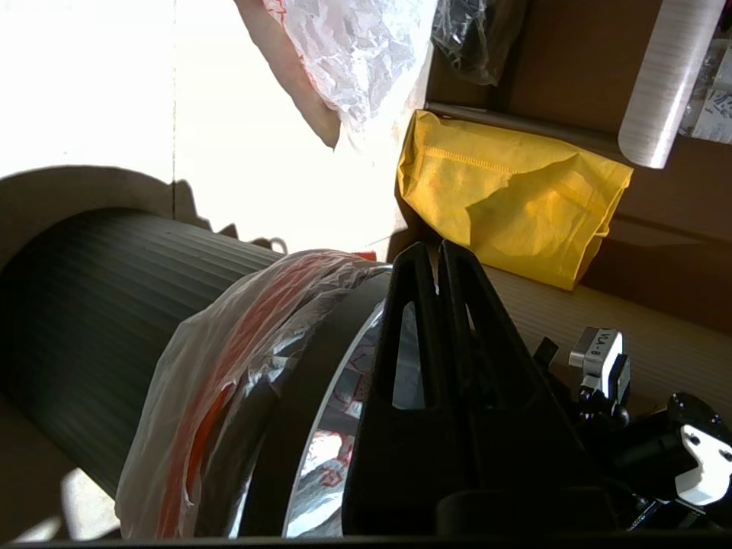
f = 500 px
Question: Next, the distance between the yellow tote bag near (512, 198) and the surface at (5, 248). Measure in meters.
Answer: 0.631

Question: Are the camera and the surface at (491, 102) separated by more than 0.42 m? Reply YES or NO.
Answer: YES.

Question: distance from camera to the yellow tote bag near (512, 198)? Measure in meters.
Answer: 0.757

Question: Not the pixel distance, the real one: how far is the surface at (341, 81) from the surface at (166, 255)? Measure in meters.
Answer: 0.253

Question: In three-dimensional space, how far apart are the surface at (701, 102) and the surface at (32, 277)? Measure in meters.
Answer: 0.777

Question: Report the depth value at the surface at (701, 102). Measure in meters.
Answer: 0.637

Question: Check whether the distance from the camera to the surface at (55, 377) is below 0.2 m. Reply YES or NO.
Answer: NO.

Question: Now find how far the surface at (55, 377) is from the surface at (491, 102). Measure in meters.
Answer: 0.822

